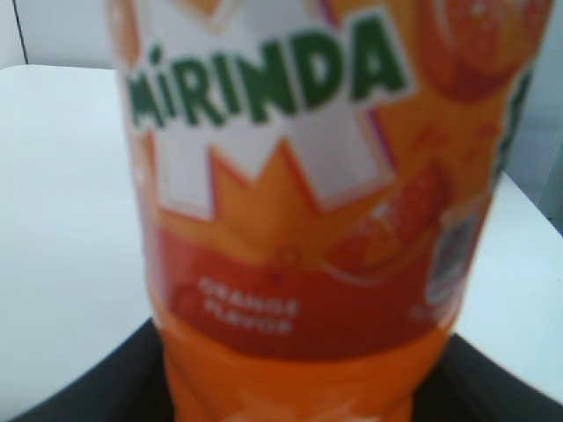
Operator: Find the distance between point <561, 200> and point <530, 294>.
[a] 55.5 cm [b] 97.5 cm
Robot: a
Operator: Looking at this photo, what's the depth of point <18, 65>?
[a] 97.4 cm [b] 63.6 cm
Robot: b
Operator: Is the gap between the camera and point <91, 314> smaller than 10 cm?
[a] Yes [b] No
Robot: b
